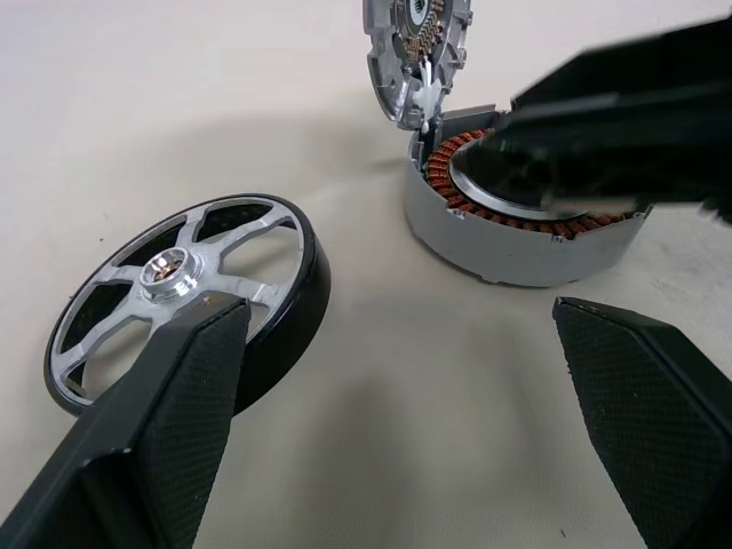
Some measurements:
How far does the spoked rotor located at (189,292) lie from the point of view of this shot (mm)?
Estimated at 127 mm.
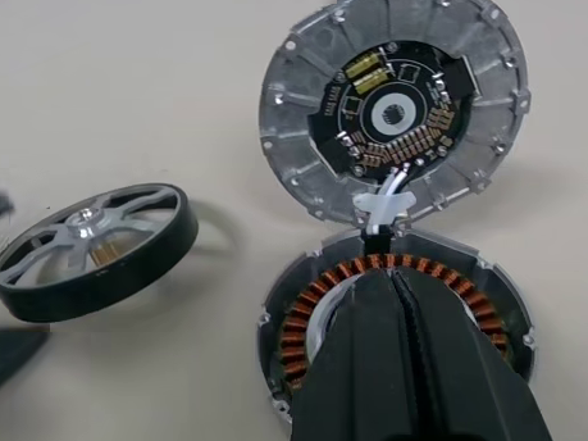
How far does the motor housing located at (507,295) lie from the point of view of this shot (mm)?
Estimated at 168 mm.
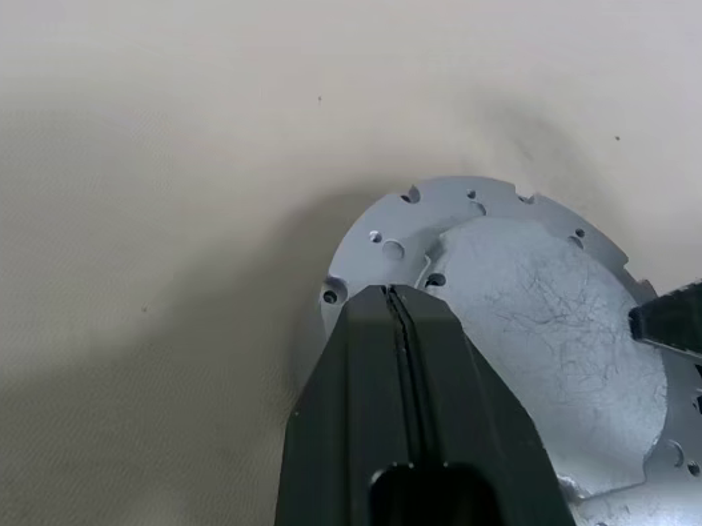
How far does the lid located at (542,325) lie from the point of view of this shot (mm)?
Estimated at 112 mm.
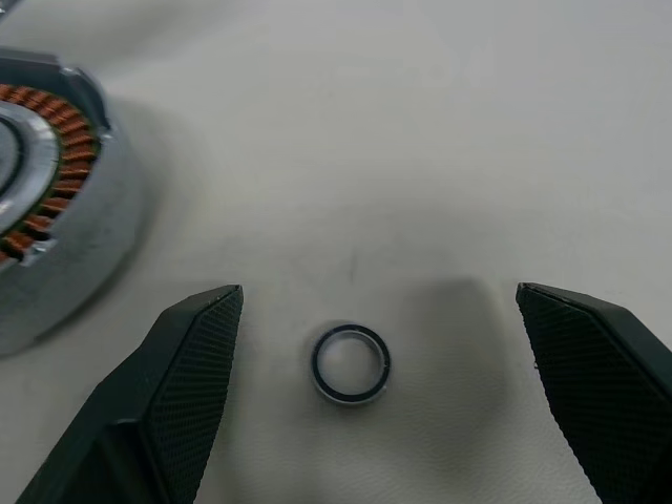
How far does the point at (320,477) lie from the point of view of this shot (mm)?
Estimated at 87 mm.
